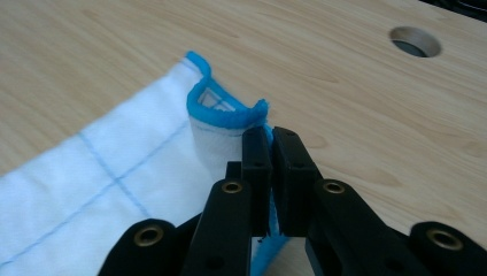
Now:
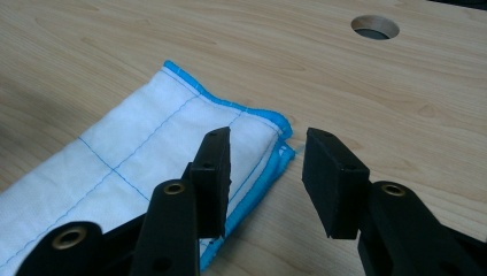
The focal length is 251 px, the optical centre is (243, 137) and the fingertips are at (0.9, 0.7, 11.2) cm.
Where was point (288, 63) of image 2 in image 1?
[320, 72]
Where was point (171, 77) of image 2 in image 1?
[193, 73]
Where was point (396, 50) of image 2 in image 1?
[440, 72]
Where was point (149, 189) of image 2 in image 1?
[158, 209]
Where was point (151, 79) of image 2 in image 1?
[167, 72]
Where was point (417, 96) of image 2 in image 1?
[462, 129]
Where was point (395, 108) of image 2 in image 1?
[439, 142]
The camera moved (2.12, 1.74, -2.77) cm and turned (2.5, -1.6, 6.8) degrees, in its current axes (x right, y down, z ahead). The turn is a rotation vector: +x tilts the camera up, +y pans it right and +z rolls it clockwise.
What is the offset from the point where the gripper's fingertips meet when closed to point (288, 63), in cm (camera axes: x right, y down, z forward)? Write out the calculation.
Match in image 1: (320, 72)
Lens distortion: small
With the camera's turn undone = (320, 72) rotated by (-2.5, 1.6, -6.8) degrees = (319, 74)
Parallax in x = 319 - 288 = 31 px
Pixels from centre = 319 - 243 = 76 px
Depth = (focal length × move right - pixels from centre × move ahead) / parallax = (251 × 2.12 - 76 × (-2.77)) / 31 = (532.12 - (-210.52)) / 31 = 742.64 / 31 = 24.0 cm
Right of the camera = (x - centre x) × depth / focal length = (288 - 243) × 24.0 / 251 = 4.3 cm
Down from the camera = (y - centre y) × depth / focal length = (63 - 137) × 24.0 / 251 = -7.1 cm
Offset = (right, down, depth) - fingertips = (4.3, -7.1, 24.0) - (0.9, 0.7, 11.2) = (3.4, -7.8, 12.8) cm
Between the fingers? no
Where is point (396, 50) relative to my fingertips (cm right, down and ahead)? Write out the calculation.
Match in image 1: (440, 72)
Lens distortion: small
With the camera's turn undone = (440, 72) rotated by (-2.5, 1.6, -6.8) degrees = (440, 59)
Parallax in x = 440 - 396 = 44 px
Pixels from centre = 440 - 243 = 197 px
Depth = (focal length × move right - pixels from centre × move ahead) / parallax = (251 × 2.12 - 197 × (-2.77)) / 44 = (532.12 - (-545.69)) / 44 = 1077.81 / 44 = 24.5 cm
Right of the camera ≈ 15.2 cm
Down from the camera ≈ -8.7 cm
Offset = (right, down, depth) - fingertips = (15.2, -8.7, 24.5) - (0.9, 0.7, 11.2) = (14.3, -9.4, 13.3) cm
Between the fingers? no
